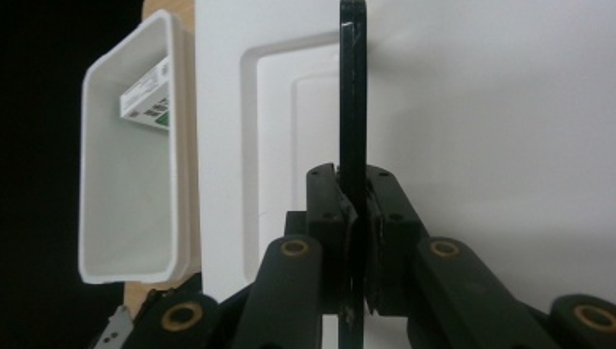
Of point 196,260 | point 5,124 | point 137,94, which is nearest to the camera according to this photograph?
point 196,260

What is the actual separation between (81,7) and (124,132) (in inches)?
33.63

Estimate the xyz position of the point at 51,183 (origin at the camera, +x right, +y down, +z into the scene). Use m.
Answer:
(-0.751, 0.026, 1.024)

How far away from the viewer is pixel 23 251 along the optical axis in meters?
0.983

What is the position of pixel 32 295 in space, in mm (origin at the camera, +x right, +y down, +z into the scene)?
(-774, 342, 986)

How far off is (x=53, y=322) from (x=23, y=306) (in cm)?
9.0

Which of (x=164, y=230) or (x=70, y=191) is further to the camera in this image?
(x=70, y=191)

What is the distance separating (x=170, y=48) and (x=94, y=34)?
972mm

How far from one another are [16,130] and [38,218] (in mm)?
251

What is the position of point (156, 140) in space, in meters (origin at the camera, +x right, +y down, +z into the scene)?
(-0.198, -0.045, 0.456)

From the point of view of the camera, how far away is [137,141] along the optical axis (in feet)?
1.429

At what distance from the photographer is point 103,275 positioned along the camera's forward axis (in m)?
0.342

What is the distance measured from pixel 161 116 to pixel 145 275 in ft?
0.668

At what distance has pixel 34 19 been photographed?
37.43 inches

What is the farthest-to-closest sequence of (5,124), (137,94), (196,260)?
(5,124), (137,94), (196,260)

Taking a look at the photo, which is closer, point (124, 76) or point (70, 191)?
point (124, 76)

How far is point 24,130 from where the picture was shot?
973 mm

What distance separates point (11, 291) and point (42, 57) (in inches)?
25.51

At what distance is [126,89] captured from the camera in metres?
0.424

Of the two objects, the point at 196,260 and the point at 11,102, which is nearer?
the point at 196,260

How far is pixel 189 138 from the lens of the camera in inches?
11.50

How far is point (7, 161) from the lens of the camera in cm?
95.5

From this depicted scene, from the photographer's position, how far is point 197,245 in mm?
282
